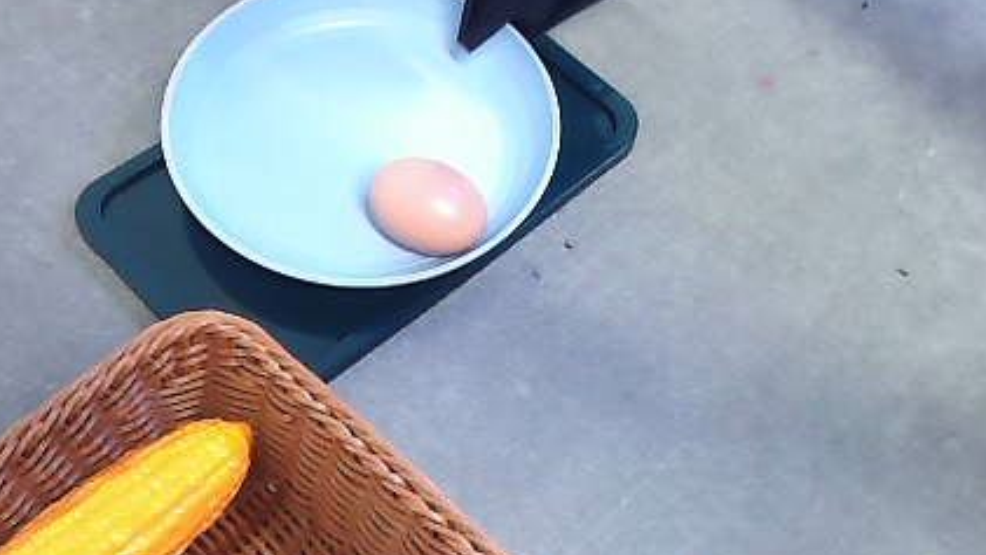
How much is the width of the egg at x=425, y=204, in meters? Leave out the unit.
0.059

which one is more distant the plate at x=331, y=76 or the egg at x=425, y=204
plate

